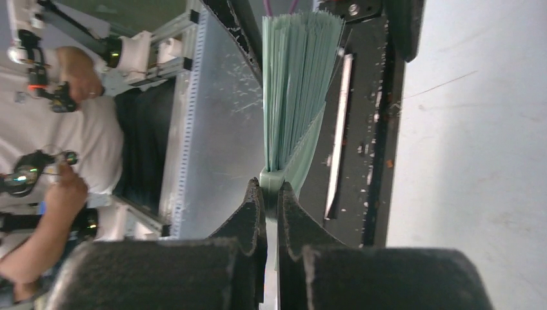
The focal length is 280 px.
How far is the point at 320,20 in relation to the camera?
0.113 m

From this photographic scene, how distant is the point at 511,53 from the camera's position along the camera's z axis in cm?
26.6

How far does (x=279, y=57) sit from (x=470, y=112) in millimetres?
264

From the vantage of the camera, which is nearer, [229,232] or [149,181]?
[229,232]

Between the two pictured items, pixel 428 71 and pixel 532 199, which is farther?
pixel 428 71

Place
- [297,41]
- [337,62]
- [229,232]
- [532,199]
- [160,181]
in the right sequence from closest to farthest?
[229,232] → [297,41] → [532,199] → [337,62] → [160,181]

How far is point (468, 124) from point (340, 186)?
0.163m

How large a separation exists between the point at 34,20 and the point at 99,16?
1397mm

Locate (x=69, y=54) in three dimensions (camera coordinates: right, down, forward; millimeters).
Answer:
(-603, -293, 803)

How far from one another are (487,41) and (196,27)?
64.0 cm

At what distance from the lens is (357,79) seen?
0.377 metres

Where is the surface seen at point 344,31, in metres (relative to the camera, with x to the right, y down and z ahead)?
(0.099, -0.177, 0.397)

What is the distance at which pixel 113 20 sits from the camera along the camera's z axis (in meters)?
1.869

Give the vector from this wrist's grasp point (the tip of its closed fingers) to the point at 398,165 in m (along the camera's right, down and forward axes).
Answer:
(0.148, -0.004, 0.181)

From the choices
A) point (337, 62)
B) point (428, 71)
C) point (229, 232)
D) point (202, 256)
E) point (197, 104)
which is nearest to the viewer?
point (202, 256)

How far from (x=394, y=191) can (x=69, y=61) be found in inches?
36.68

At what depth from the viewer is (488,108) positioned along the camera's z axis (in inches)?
10.78

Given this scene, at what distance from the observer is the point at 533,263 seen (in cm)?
24.1

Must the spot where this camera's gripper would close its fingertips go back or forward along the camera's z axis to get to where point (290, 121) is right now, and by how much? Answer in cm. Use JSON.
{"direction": "back", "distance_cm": 2.4}

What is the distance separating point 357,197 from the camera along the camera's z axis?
360 millimetres

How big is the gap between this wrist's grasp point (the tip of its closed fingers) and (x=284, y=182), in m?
0.017

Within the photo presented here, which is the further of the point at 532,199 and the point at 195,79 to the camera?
the point at 195,79

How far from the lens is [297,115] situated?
12.6 centimetres

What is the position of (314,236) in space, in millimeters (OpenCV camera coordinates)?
(11, 23, 78)

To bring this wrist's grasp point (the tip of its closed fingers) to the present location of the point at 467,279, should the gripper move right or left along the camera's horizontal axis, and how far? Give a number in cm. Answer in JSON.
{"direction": "right", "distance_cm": 2.4}

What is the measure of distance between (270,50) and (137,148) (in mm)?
965

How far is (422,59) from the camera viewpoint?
1.056 ft
